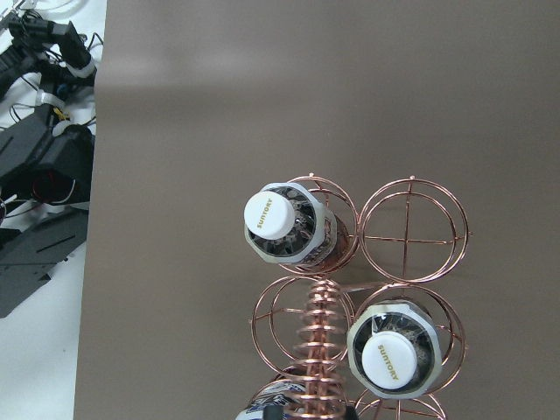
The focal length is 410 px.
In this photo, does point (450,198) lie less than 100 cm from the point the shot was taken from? Yes
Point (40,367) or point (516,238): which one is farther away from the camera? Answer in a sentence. Point (40,367) is further away.
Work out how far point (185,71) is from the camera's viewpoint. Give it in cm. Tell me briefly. Close to 54.1 cm.
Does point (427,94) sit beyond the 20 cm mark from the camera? Yes
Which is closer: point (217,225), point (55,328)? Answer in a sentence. That's point (217,225).
